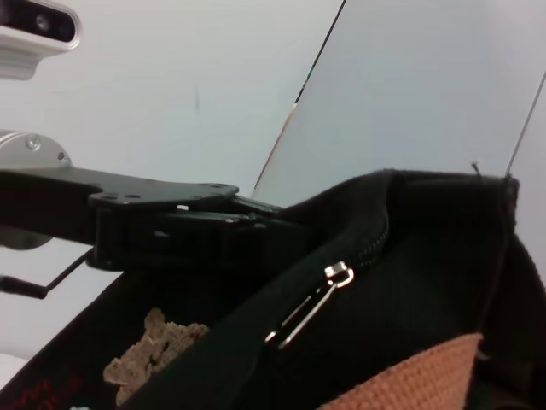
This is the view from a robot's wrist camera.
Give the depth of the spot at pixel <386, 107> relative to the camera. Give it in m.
0.683 m
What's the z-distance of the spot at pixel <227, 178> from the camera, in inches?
30.7 in
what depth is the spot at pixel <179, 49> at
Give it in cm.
70.6 cm
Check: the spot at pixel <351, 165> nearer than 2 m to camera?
Yes
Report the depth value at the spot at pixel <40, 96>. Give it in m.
0.640 m
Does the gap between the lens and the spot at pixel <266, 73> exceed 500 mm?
Yes
